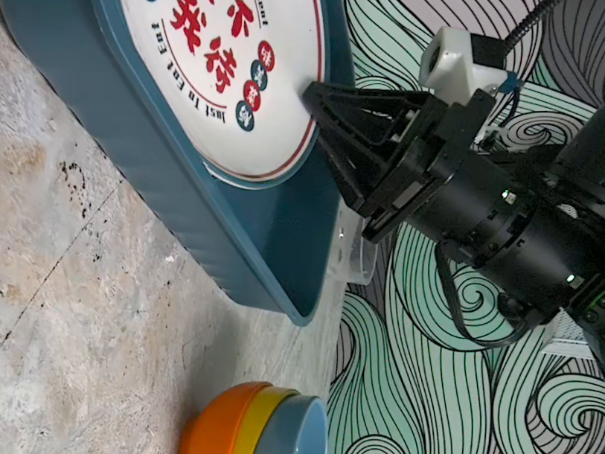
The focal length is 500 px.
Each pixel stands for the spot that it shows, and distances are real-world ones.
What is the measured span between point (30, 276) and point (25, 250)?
0.012 metres

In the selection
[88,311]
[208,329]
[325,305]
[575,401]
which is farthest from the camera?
[575,401]

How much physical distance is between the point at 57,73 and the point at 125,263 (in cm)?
12.1

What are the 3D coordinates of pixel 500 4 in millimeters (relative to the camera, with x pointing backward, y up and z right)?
(-736, 248, 225)

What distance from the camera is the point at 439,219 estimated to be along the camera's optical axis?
35.1 cm

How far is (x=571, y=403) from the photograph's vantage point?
2.697 feet

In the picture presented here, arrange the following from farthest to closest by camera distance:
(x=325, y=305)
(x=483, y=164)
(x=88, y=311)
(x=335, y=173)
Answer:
(x=325, y=305) > (x=335, y=173) > (x=483, y=164) > (x=88, y=311)

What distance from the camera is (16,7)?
19.0 cm

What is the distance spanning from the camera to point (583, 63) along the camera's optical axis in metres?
0.803

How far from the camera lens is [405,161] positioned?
32.4cm

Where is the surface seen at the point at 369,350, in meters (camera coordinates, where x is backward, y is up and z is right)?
(-0.902, -0.202, 0.105)

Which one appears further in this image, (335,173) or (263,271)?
(335,173)

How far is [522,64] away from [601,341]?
55.9cm

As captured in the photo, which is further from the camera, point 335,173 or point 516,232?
point 335,173

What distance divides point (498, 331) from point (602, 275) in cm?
57.0

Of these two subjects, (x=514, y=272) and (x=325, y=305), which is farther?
(x=325, y=305)

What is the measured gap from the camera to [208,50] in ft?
1.028

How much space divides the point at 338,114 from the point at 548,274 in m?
0.158

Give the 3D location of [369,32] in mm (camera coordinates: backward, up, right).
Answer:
(-780, 247, 78)

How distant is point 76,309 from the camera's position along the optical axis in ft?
0.829

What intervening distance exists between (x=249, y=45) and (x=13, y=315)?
8.80 inches

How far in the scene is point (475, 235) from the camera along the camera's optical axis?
352 millimetres

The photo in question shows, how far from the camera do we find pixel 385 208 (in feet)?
1.194
